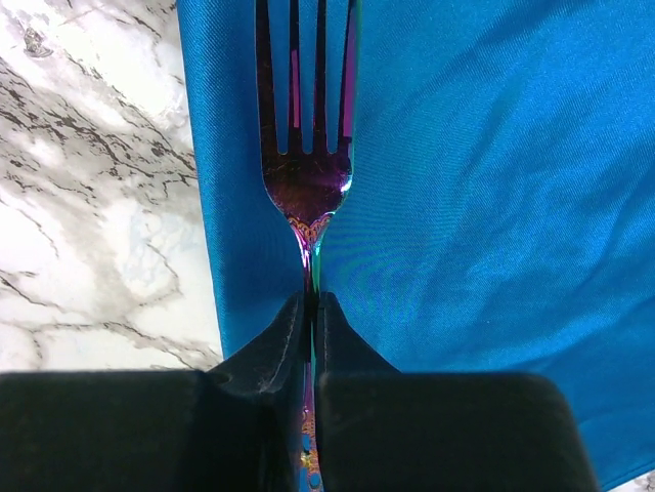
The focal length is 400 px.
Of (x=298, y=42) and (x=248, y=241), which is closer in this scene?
(x=298, y=42)

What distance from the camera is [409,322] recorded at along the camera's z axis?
0.17 metres

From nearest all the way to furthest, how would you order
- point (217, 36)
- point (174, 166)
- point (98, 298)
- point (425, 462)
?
point (425, 462) < point (217, 36) < point (174, 166) < point (98, 298)

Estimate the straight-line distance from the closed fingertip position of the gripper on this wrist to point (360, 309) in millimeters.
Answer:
21

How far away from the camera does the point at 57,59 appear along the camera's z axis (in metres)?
0.11

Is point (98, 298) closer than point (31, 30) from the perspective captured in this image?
No

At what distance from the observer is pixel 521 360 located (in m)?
0.18

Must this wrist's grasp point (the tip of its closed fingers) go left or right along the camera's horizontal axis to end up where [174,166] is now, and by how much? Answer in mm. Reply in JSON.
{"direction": "left", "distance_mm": 44}

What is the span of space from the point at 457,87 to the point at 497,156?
0.089ft

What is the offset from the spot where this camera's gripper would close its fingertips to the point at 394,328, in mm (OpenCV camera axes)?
(33, 13, 17)

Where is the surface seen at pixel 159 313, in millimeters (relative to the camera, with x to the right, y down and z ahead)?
(-68, 26, 158)

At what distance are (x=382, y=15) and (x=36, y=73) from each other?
0.10 meters

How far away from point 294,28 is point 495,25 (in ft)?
0.19

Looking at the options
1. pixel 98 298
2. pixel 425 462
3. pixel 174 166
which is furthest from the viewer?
pixel 98 298

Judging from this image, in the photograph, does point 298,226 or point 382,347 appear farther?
point 382,347

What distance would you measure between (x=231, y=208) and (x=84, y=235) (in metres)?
0.06

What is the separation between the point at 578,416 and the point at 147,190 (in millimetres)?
224

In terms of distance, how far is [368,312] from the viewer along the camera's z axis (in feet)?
0.53

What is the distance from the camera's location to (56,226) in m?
0.14

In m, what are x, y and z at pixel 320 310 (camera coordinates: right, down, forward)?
(-0.003, 0.019, 0.122)

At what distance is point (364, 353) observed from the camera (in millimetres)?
88

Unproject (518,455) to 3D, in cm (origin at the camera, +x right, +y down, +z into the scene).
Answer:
(1.4, 1.5, 2.9)

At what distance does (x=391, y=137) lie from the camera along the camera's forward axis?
0.13 meters

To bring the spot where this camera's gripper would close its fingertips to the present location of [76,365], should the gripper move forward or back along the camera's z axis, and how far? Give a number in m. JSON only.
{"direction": "forward", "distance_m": 0.020}

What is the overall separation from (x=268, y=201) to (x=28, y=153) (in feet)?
0.25

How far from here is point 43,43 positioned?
4.34 inches

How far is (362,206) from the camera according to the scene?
0.14m
